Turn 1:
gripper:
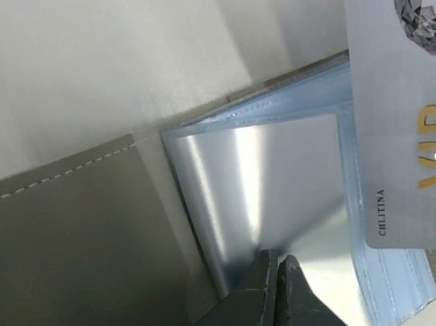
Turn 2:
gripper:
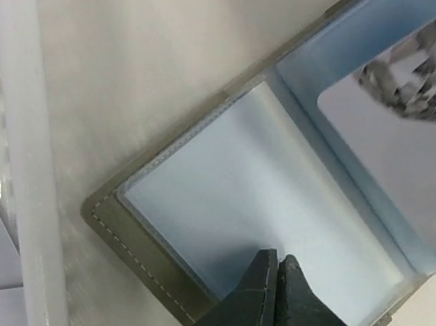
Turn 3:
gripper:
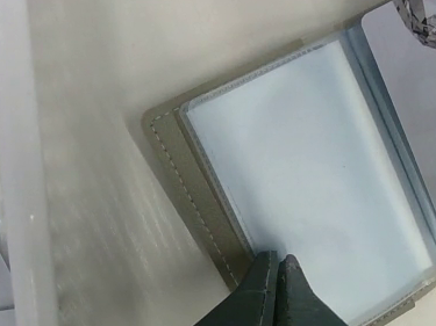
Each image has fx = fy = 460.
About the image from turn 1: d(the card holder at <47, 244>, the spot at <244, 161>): 6.1 centimetres.
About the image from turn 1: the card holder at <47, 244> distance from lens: 12.9 centimetres.
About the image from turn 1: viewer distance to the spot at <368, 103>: 12.4 centimetres.
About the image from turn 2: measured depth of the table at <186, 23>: 15.1 centimetres.
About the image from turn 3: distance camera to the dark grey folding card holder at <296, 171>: 15.0 centimetres.
